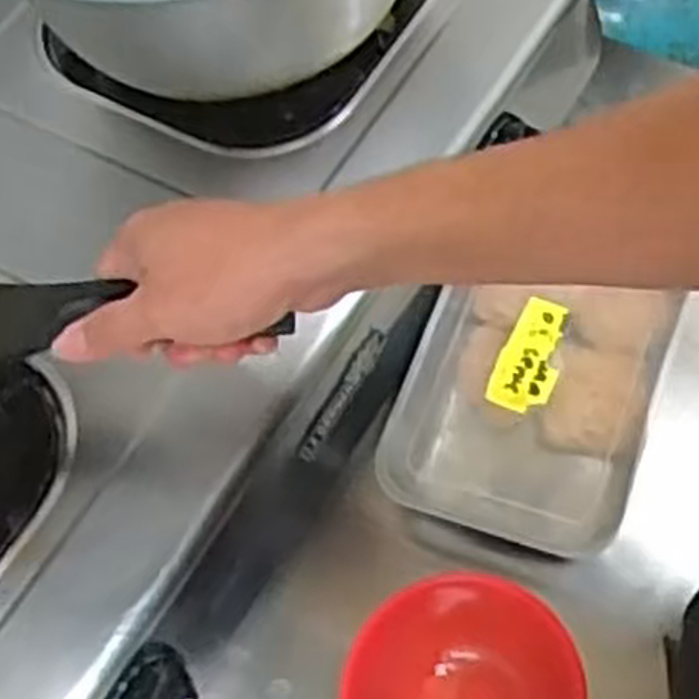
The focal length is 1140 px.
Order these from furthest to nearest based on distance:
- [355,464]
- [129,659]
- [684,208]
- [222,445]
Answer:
[355,464], [222,445], [129,659], [684,208]

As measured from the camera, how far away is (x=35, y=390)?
649 millimetres

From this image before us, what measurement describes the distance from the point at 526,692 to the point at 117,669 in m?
0.210

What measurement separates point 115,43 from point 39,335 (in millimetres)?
199

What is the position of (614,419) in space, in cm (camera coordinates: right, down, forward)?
(16.4, 4.3, 69.1)

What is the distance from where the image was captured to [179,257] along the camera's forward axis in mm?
488

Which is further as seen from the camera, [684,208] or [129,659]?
[129,659]

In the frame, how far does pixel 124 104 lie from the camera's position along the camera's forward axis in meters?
0.733

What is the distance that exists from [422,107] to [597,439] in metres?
0.407

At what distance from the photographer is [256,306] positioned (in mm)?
485

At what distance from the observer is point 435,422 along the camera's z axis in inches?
27.93

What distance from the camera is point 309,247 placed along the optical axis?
0.469m

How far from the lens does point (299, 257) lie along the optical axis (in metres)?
0.471

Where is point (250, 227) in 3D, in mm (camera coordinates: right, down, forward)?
(-41, -52, 484)

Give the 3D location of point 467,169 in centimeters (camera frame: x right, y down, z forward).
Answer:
(4.8, -7.4, 45.9)

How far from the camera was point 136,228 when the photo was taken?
0.511 meters

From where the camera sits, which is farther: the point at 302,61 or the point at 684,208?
the point at 302,61

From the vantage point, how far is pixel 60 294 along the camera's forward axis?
0.545m

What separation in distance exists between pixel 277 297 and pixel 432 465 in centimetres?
24.6

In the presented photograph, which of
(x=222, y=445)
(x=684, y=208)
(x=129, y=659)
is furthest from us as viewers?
(x=222, y=445)

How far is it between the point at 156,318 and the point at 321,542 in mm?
286

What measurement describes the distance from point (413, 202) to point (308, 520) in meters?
0.317

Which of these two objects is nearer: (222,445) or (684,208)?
(684,208)
